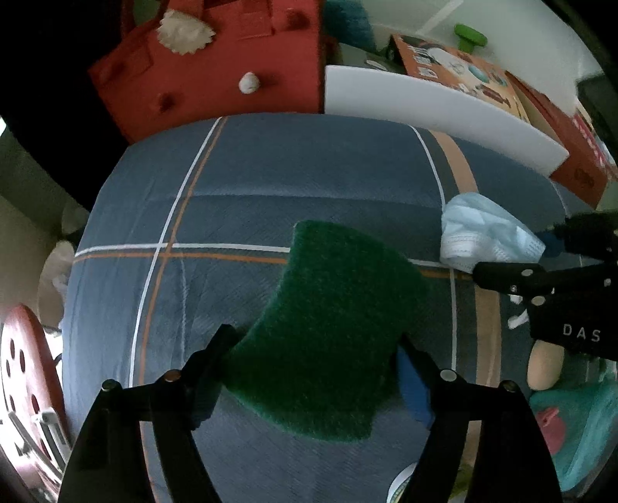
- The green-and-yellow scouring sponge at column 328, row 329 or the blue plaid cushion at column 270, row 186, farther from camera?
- The blue plaid cushion
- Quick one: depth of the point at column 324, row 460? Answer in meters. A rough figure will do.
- 0.10 m
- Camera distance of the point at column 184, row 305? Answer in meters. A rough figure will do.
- 0.13 m
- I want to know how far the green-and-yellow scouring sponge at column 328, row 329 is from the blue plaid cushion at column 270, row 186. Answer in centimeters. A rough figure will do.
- 11 cm
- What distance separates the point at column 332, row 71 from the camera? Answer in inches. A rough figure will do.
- 7 in
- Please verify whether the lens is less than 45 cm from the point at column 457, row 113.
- Yes
